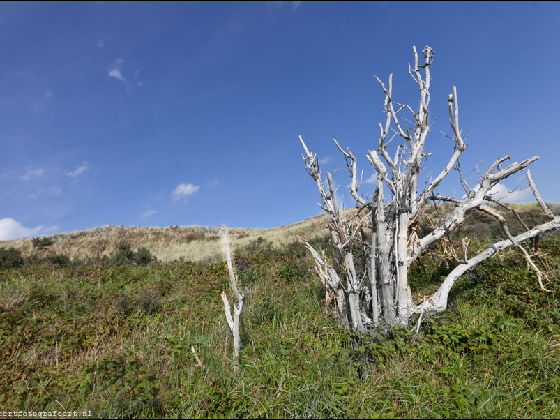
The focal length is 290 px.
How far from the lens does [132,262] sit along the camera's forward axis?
1255 centimetres

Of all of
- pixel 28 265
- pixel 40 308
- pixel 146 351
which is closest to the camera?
pixel 146 351

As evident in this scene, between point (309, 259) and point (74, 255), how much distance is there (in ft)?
50.8

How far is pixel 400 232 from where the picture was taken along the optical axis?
444cm

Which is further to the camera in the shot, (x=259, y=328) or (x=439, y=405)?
(x=259, y=328)

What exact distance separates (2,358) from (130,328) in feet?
6.06

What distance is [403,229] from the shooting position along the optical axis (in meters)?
4.43

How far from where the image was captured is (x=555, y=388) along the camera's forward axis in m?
3.00

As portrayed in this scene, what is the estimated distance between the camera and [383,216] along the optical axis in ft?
14.4

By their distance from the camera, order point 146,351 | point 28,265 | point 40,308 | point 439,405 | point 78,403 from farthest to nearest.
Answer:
1. point 28,265
2. point 40,308
3. point 146,351
4. point 78,403
5. point 439,405

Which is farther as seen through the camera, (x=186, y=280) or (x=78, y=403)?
(x=186, y=280)

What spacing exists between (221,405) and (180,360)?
1324 millimetres

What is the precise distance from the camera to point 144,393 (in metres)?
3.18

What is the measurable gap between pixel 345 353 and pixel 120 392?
255 cm

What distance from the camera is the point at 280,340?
4.15 meters

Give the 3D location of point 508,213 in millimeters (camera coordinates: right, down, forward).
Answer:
(12305, 228, 15333)

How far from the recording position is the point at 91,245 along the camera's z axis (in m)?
20.8

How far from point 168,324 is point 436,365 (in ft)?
14.1

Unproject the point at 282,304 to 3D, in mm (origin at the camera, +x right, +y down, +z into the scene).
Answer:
(49, 1723, 5336)

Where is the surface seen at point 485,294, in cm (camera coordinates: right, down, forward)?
(346, 143, 479)

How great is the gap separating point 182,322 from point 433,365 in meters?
4.17

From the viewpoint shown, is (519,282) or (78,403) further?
(519,282)

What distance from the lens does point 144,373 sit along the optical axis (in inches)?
136
